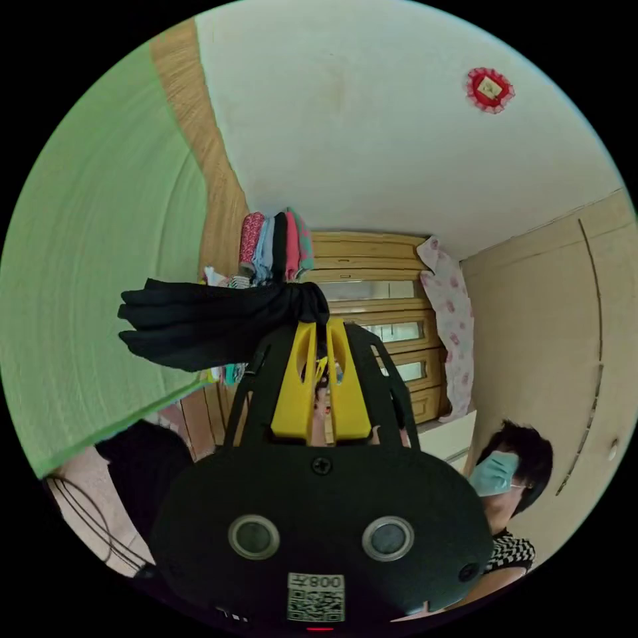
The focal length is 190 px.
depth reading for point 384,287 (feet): 5.0
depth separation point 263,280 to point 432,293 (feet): 1.5
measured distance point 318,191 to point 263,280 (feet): 2.1
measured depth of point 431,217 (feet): 4.1
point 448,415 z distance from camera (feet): 4.7
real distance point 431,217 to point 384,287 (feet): 2.4
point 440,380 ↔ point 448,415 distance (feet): 1.2
